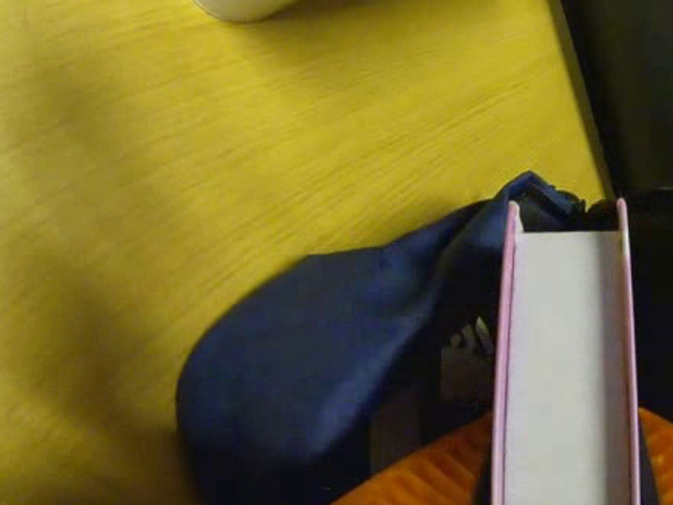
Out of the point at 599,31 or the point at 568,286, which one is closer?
the point at 568,286

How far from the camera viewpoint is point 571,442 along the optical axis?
3.95 inches

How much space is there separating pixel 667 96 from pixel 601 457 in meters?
0.426

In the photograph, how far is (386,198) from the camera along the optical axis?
0.234m

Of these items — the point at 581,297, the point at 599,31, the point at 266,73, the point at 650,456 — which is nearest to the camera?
the point at 650,456

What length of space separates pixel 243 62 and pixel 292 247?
0.081 meters

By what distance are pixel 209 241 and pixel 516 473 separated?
4.81 inches

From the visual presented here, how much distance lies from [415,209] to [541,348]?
0.474 feet

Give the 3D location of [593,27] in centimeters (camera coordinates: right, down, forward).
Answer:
(22.7, -24.8, 38.0)

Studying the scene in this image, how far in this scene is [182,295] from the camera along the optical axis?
0.159 m

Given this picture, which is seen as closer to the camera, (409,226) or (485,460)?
(485,460)

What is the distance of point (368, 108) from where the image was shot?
22.8 centimetres

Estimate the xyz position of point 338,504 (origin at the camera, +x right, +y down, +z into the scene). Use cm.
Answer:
(-0.7, 6.3, 10.1)

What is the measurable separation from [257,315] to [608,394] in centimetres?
10.7

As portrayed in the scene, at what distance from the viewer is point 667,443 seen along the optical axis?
0.098 meters

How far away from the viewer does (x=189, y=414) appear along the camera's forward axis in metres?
0.142

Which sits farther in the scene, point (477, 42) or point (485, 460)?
point (477, 42)

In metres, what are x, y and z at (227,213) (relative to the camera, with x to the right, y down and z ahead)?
(-0.040, -0.014, 0.175)

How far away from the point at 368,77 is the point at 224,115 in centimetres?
8.7

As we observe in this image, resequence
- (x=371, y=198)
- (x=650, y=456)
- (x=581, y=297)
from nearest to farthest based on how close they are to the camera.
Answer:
(x=650, y=456)
(x=581, y=297)
(x=371, y=198)

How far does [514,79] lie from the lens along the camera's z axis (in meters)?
0.336

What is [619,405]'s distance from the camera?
10.0 cm

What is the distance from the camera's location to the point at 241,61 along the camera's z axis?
17.7 centimetres
